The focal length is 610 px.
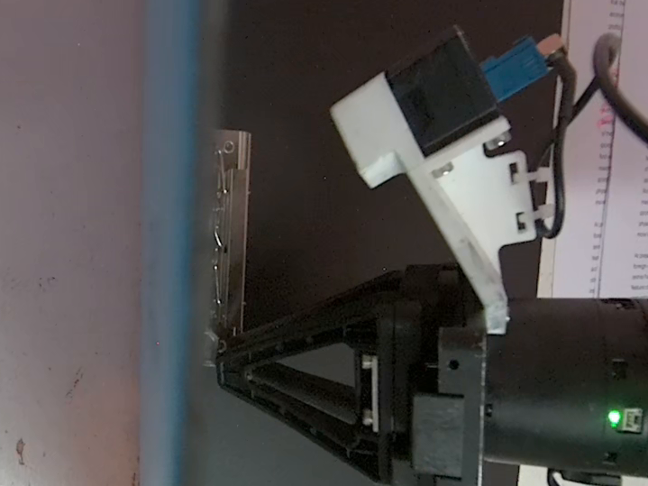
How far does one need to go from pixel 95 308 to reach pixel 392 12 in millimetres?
204

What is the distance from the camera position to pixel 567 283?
433mm

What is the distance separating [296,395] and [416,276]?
0.064 meters

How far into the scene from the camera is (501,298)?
22.4 cm

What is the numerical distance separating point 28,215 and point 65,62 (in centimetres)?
6.1

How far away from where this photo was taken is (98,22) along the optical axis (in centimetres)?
24.7

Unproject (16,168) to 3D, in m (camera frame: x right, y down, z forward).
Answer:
(-0.122, -0.030, 0.226)

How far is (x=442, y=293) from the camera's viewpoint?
0.788 feet

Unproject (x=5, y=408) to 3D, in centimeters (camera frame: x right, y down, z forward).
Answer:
(-13.0, 6.4, 22.3)

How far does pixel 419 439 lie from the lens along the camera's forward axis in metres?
0.213

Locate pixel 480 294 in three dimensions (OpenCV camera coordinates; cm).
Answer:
(4.8, 1.7, 22.4)

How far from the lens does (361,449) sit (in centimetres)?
23.8

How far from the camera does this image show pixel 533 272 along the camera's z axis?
1.355 ft

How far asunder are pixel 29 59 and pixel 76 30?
0.91 inches

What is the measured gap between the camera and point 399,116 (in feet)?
0.742

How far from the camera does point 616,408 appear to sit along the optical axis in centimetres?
22.5
